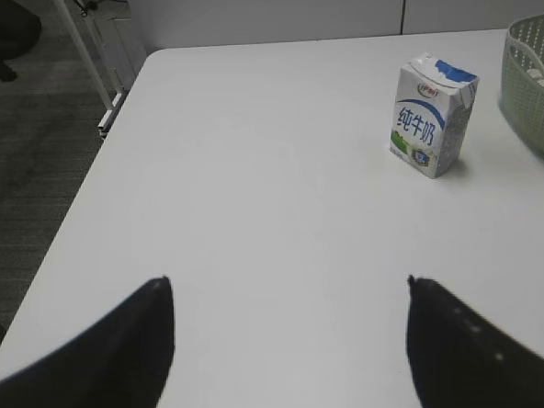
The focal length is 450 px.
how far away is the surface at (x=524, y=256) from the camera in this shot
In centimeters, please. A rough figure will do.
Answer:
The depth is 38 cm.
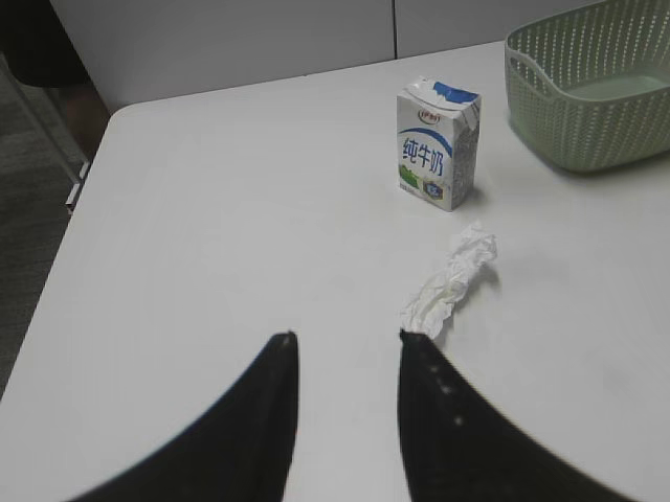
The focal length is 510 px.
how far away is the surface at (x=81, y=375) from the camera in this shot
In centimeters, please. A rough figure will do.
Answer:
The depth is 40 cm.
